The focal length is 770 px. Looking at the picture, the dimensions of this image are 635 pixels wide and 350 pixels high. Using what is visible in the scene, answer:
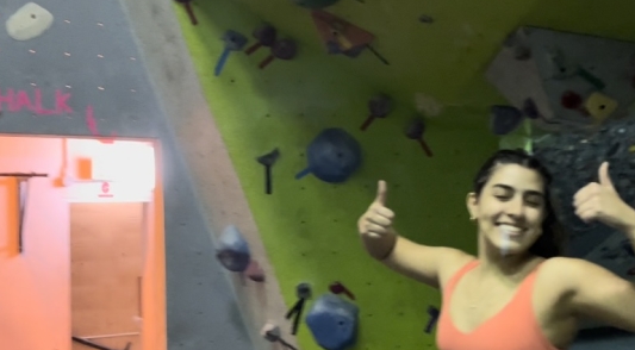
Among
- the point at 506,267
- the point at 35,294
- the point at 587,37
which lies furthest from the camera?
the point at 35,294

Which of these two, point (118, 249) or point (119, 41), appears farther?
point (118, 249)

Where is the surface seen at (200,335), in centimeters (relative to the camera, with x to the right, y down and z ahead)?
(-38, 52, 252)

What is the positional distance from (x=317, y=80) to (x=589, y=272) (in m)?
1.38

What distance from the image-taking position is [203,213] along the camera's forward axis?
8.42 feet

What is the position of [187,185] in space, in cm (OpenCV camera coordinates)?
(-42, 3, 256)

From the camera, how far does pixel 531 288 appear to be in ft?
4.54

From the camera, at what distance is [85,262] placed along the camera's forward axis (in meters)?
5.59

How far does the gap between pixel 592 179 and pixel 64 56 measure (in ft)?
12.0

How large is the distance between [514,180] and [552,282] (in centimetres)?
22

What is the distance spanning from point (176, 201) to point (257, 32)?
1.99ft

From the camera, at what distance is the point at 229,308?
8.39 ft

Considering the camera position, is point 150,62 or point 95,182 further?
point 95,182

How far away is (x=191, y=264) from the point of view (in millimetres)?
2536

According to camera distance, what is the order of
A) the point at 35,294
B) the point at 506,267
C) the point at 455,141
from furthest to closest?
the point at 35,294 > the point at 455,141 > the point at 506,267

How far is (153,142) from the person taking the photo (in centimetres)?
254

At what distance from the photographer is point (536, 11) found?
1.99 m

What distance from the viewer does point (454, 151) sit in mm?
2709

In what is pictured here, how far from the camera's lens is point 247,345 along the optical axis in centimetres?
257

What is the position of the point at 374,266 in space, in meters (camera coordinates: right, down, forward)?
(0.19, 0.31, 2.57)

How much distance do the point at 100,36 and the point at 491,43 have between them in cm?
121

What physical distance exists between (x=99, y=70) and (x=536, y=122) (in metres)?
1.37

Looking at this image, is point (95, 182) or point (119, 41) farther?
point (95, 182)
